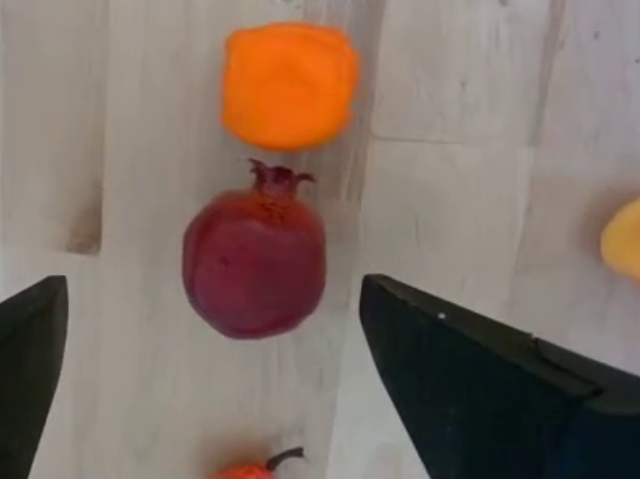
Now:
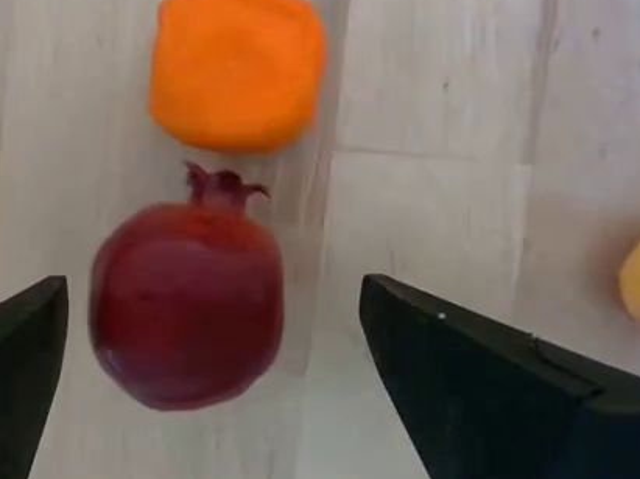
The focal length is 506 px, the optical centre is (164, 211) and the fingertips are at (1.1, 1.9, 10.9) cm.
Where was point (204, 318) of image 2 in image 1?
[266, 276]
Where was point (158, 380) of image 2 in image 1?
[232, 318]
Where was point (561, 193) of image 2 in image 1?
[559, 169]
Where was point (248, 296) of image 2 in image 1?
[298, 262]
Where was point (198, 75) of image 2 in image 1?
[258, 95]
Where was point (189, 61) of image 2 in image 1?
[251, 84]
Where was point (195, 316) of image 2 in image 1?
[259, 275]
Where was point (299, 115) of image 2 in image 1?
[337, 123]
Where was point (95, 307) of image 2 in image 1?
[188, 268]
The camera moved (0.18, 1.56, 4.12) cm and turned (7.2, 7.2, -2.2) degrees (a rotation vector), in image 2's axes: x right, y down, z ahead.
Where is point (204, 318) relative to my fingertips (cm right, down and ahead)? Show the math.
Match in image 1: (266, 276)
Lens distortion: small
Corrected for the turn = (266, 276) rotated by (-7.2, -7.2, 2.2) degrees = (199, 343)
Disparity in y = 343 - 318 = 25 px
Pixels from centre = 343 - 211 = 132 px
Depth = (focal length * move down - pixels from centre * move ahead) / disparity = (506 * 1.56 - 132 * 4.12) / 25 = (789.36 - 543.84) / 25 = 245.52 / 25 = 9.8 cm
Right of the camera = (x - centre x) * depth / focal length = (204 - 164) * 9.8 / 506 = 0.8 cm
Down from the camera = (y - centre y) * depth / focal length = (318 - 211) * 9.8 / 506 = 2.1 cm
From the fingertips = (right, down, depth) - fingertips = (0.8, 2.1, 9.8) - (1.1, 1.9, 10.9) = (-0.3, 0.2, -1.1) cm
Is that point where the fingertips would close? yes
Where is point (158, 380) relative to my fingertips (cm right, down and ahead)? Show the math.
Match in image 1: (232, 318)
Lens distortion: small
Corrected for the turn = (232, 318) rotated by (-7.2, -7.2, 2.2) degrees = (164, 387)
Disparity in y = 387 - 380 = 7 px, too small to triangulate
Depth: about 10.3 cm
Right of the camera = (x - centre x) * depth / focal length = (158 - 164) * 10.3 / 506 = -0.1 cm
Down from the camera = (y - centre y) * depth / focal length = (380 - 211) * 10.3 / 506 = 3.4 cm
From the fingertips = (right, down, depth) - fingertips = (-0.1, 3.4, 10.3) - (1.1, 1.9, 10.9) = (-1.2, 1.5, -0.6) cm
Is that point where the fingertips would close? maybe
